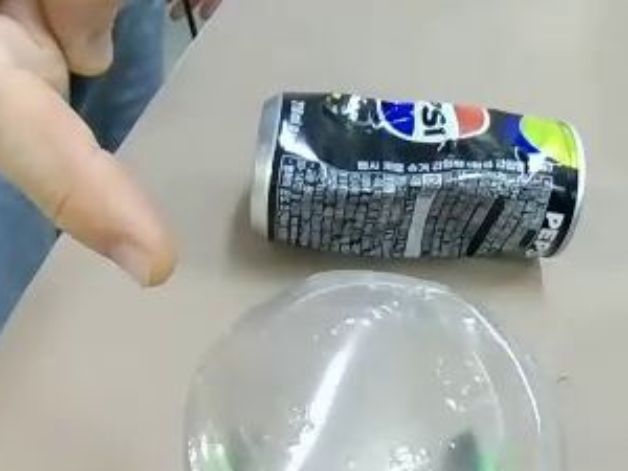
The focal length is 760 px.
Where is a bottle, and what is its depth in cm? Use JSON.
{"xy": [373, 451], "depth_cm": 11.3}
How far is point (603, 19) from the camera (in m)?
0.432
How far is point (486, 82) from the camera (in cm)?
36.2
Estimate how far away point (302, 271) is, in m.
0.264
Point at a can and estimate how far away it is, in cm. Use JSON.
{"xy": [359, 174], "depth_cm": 24.1}
